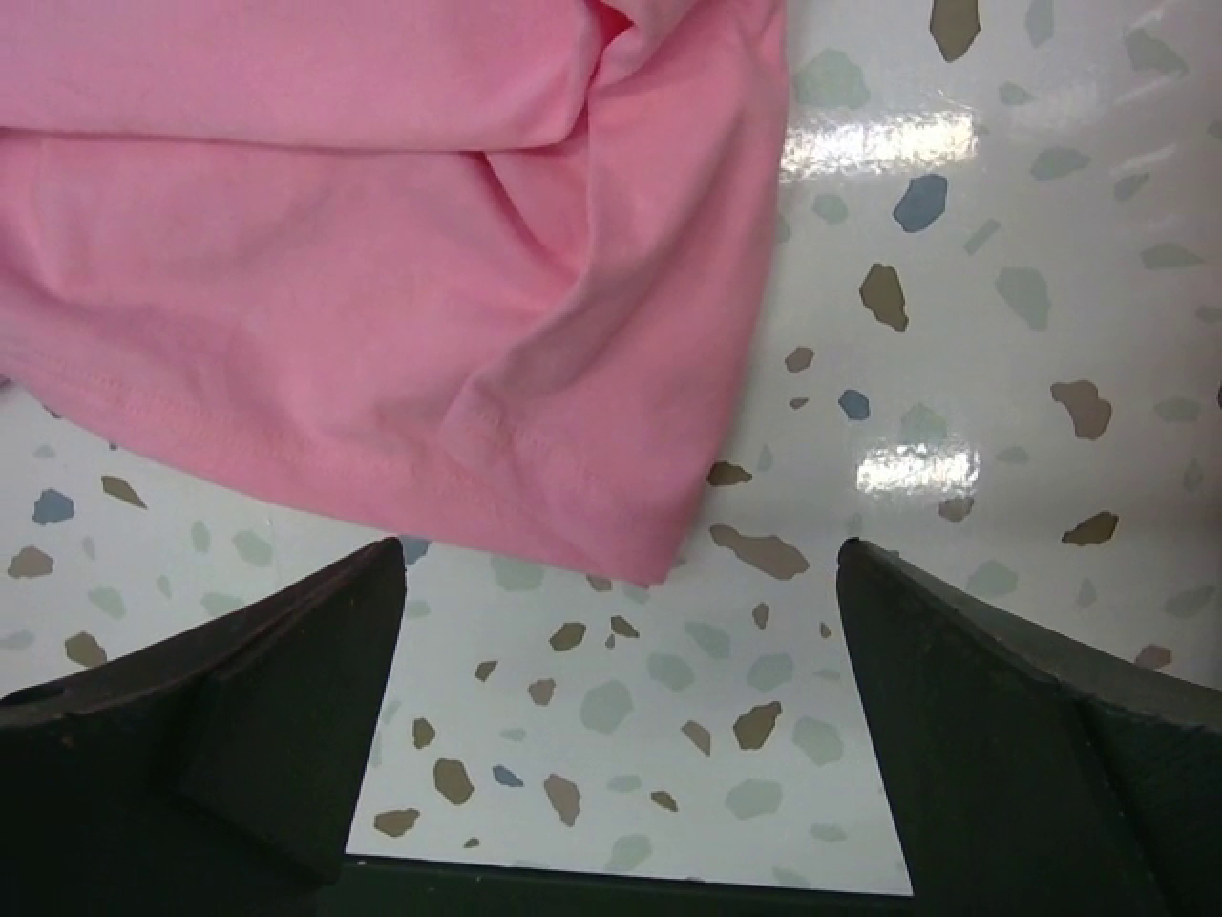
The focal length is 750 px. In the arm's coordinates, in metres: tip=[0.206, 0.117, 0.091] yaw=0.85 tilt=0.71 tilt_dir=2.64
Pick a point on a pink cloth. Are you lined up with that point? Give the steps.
Pink cloth: at (396, 266)
Going straight down, the gripper lands at: (666, 483)
Error right in the image: about -0.082 m
Error up in the image: about 0.063 m
Image right, in the arm's axes = (cos(yaw), sin(yaw)) = (cos(0.85), sin(0.85)) = (0.660, 0.751)
Image up, in the arm's axes = (-sin(yaw), cos(yaw)) = (-0.751, 0.660)
Move = error right * image right + error up * image up = -0.082 * (0.660, 0.751) + 0.063 * (-0.751, 0.660) = (-0.101, -0.020) m
New position = tip + move = (0.206, 0.117) + (-0.101, -0.020) = (0.105, 0.097) m
Length of the move = sqrt((-0.101)^2 + (-0.020)^2) = 0.103 m
Lined up (within 0.02 m)? 0.103 >= 0.02, so no
